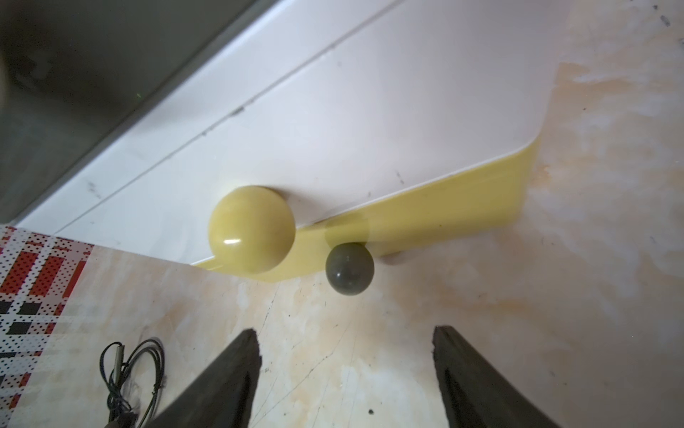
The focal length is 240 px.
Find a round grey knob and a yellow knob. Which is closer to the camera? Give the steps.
Round grey knob: at (350, 268), depth ≈ 12.9 cm
Yellow knob: at (253, 219), depth ≈ 7.5 cm
Compare the depths: 7.5 < 12.9
Closer to the camera: yellow knob
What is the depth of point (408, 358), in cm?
14.2
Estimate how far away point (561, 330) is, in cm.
11.5
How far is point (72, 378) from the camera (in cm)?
33.1
